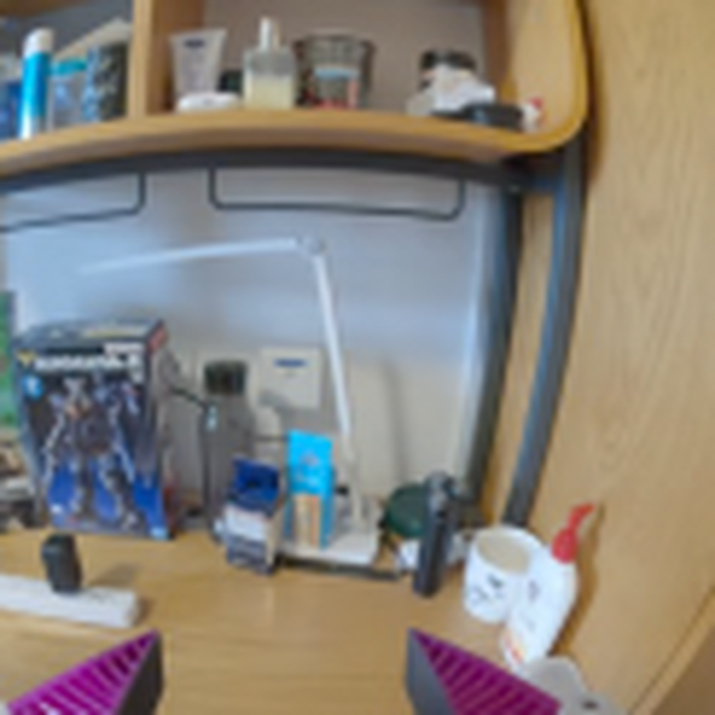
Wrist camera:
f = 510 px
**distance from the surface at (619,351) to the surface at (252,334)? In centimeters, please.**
That's roughly 51.2 cm.

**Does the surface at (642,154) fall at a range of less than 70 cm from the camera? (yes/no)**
yes

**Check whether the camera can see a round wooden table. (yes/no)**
no

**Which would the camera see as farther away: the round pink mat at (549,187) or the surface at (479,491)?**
This image doesn't seem to have a round pink mat in it.

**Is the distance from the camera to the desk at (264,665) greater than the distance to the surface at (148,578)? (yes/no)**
no

